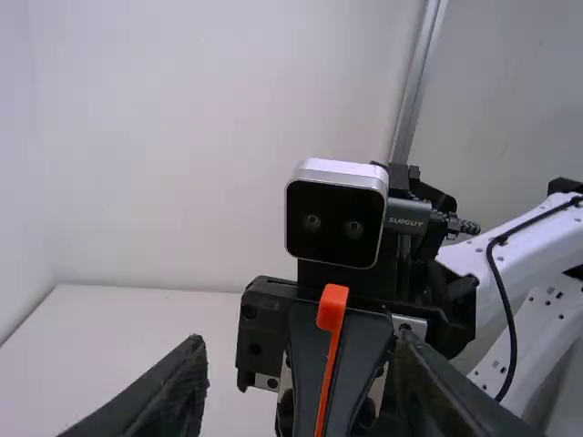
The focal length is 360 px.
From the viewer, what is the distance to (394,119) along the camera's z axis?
2.802ft

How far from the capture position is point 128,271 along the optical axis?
89.7cm

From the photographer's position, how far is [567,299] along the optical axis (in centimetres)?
38.4

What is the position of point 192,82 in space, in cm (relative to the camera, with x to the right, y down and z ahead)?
(-22.9, -30.0, 76.1)

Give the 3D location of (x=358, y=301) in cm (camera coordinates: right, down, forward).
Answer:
(2.9, 4.0, 17.7)

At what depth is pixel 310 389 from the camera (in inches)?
4.96

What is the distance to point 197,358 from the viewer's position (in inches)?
3.27

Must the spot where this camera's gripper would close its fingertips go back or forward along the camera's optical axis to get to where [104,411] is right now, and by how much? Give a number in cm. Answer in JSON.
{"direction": "back", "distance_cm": 3.7}

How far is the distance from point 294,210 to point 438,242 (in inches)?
5.85

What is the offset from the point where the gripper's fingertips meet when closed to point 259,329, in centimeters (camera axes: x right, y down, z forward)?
(-2.1, 1.9, 8.2)

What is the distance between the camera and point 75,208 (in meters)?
0.817

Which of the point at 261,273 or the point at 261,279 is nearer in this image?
the point at 261,279

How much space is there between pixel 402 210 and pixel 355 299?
0.053 meters

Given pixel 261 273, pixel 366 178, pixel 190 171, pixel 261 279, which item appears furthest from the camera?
pixel 261 273

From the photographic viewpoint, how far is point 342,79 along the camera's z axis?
0.806 meters

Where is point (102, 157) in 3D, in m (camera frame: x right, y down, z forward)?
(-0.439, -0.143, 0.787)

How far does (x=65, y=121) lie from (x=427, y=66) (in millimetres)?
789

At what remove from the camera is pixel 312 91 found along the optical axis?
2.642 ft

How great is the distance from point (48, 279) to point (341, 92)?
826mm

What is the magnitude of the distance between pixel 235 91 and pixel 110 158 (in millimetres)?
317

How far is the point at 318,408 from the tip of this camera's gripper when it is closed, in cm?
3.8

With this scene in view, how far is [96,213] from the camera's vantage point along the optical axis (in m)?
0.830

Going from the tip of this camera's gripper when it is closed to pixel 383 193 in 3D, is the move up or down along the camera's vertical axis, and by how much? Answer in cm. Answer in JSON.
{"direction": "up", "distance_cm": 4.6}

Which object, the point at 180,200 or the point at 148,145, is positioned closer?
the point at 148,145

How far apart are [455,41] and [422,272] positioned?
729 millimetres

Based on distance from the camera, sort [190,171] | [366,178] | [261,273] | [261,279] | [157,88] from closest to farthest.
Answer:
[366,178] → [261,279] → [157,88] → [190,171] → [261,273]
